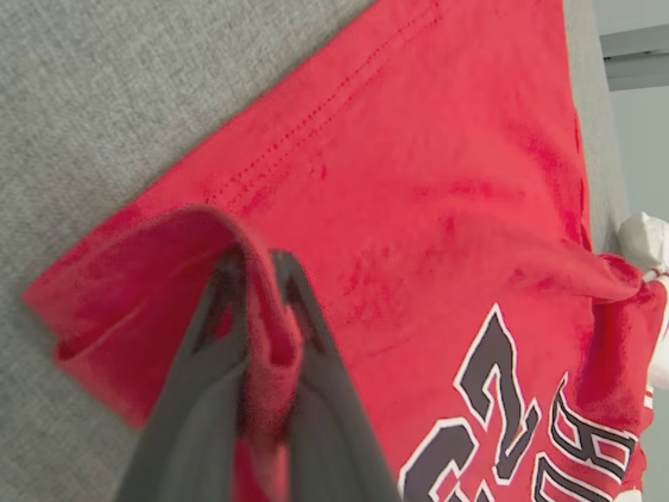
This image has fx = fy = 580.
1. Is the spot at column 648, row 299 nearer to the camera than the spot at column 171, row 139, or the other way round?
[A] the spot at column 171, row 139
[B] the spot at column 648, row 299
[A] the spot at column 171, row 139
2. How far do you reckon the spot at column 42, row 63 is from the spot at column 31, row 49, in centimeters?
0.3 cm
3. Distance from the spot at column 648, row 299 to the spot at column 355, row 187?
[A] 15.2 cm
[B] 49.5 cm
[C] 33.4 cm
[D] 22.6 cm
[D] 22.6 cm
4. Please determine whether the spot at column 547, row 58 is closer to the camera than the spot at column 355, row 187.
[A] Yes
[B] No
[B] No
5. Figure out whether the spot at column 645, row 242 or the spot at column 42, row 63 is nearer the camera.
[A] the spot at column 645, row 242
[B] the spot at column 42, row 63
[B] the spot at column 42, row 63
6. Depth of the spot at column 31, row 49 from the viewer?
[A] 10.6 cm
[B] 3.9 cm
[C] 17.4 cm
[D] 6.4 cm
[A] 10.6 cm
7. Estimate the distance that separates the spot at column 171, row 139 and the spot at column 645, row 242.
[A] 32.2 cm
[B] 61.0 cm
[A] 32.2 cm
